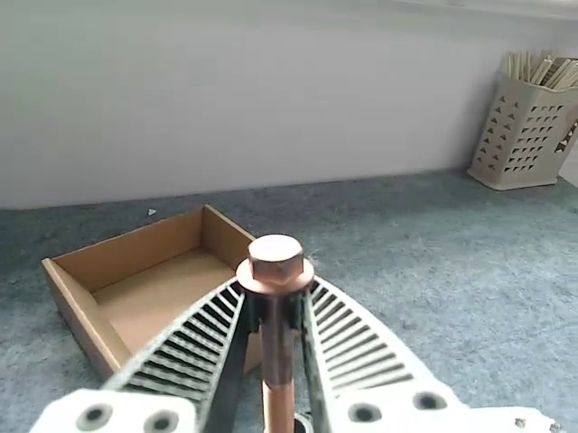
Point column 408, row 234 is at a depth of 496 millimeters.
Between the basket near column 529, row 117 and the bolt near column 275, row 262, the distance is 581 millimeters.
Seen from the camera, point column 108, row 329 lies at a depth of 307 millimeters.
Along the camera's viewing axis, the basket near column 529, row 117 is 562 millimeters out.
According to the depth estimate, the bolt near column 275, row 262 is 111 millimeters from the camera.
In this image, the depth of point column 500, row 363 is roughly 346 millimeters.
